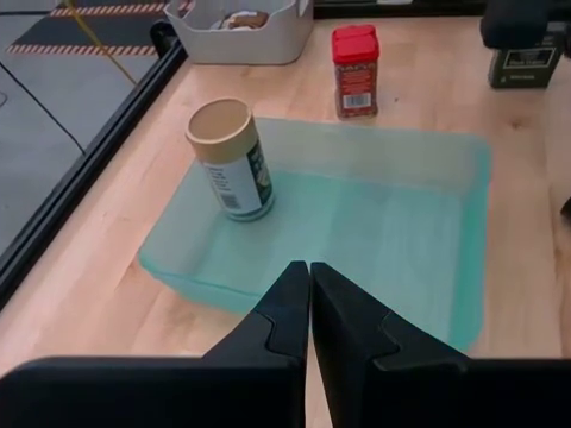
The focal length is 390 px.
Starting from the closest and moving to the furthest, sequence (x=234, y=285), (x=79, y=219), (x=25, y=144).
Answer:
(x=234, y=285)
(x=79, y=219)
(x=25, y=144)

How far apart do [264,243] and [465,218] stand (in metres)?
0.187

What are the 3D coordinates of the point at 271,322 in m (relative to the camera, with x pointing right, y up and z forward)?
(-0.003, -0.020, 0.070)

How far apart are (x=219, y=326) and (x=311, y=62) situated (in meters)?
0.389

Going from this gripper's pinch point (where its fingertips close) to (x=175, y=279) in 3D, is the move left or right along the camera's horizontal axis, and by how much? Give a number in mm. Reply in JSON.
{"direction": "left", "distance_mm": 92}

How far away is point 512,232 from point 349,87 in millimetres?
221

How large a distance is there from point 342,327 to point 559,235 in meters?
0.341

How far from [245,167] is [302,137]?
84 mm

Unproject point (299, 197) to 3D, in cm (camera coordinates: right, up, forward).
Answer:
(1.4, 1.7, 40.3)

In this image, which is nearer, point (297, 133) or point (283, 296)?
point (283, 296)

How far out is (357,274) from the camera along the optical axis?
0.341m

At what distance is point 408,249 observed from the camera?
348mm

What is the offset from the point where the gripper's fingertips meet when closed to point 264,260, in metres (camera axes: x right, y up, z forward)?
(-0.026, -0.024, 0.254)

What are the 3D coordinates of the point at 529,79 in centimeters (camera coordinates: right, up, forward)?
(27.2, 15.0, 43.8)

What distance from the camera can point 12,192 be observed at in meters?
1.755

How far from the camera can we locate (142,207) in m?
0.430

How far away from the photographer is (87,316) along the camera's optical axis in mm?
355

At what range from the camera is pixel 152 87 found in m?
0.551

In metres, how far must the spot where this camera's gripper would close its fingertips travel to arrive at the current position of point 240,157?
0.230

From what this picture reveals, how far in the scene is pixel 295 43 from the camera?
538mm

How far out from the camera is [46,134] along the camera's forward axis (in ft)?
6.517

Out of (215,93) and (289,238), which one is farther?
(215,93)

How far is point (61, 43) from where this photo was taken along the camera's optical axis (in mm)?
2598

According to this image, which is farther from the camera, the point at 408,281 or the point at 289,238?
the point at 289,238

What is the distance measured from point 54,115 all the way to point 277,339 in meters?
2.460

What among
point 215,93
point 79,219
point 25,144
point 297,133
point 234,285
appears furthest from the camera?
point 25,144

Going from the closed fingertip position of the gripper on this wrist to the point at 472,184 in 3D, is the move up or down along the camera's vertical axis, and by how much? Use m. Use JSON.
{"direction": "up", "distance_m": 0.046}
